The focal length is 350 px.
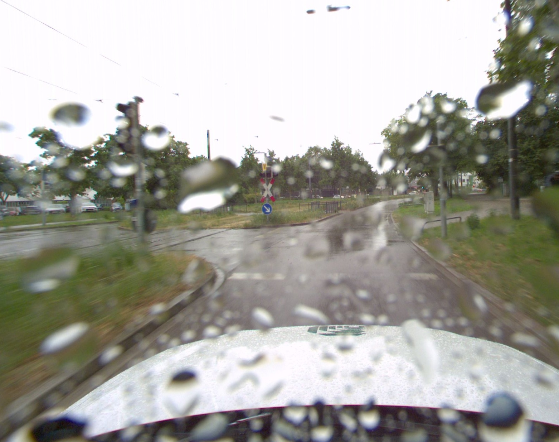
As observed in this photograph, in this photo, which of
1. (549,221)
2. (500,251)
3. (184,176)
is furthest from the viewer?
(184,176)

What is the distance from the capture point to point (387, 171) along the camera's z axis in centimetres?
7195

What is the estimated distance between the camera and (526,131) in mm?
28222

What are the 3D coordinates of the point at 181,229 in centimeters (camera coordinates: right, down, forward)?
(-465, 34, 1812)

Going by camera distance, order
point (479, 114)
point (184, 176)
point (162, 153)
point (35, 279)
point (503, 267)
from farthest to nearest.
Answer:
point (184, 176) → point (162, 153) → point (479, 114) → point (503, 267) → point (35, 279)

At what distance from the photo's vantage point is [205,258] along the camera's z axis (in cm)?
827

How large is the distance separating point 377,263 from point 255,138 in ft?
39.9

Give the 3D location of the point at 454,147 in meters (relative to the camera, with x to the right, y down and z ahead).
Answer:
(19.57, -8.04, 35.63)

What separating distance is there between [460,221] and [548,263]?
709 cm

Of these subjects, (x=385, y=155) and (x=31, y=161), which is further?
(x=385, y=155)

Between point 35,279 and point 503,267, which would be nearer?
point 35,279

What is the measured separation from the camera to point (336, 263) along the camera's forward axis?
767cm

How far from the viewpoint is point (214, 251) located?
10.0m

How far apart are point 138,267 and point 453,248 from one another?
671cm

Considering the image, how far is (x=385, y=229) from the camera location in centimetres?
1460

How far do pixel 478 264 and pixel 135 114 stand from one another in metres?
7.78

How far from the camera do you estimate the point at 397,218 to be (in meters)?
19.1

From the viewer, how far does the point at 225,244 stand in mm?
11237

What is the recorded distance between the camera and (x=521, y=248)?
6535 mm

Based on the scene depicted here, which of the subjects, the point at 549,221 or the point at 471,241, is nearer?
the point at 471,241

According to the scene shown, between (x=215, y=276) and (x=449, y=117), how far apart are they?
119ft

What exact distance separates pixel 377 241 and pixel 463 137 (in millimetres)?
28419

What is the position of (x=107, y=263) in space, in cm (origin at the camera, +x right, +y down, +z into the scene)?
(-315, 75, 722)
